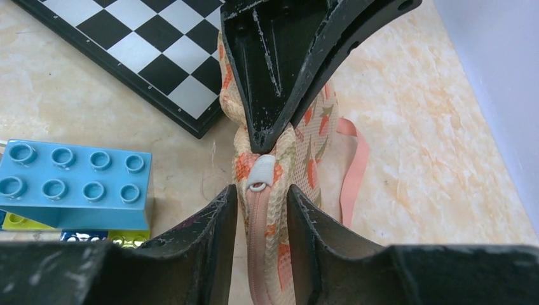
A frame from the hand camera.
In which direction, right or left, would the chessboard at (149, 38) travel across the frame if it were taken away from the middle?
Left.

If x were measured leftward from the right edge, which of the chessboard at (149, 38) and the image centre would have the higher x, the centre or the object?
The object.

